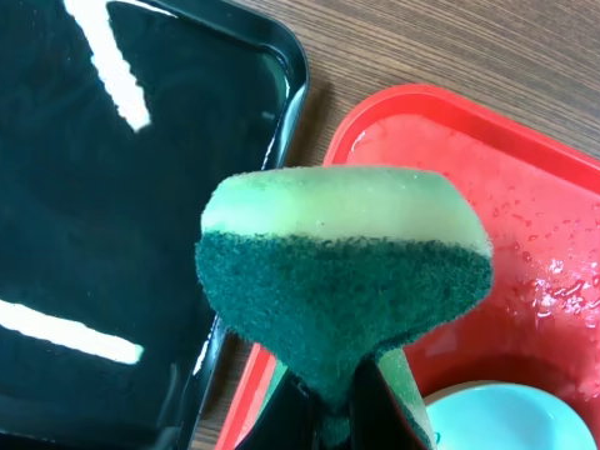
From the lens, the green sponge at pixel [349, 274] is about 6.9 centimetres away.
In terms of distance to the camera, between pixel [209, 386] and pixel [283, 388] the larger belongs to pixel [209, 386].
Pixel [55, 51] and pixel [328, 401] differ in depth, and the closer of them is pixel [328, 401].
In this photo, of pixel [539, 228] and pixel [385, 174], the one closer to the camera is pixel [385, 174].
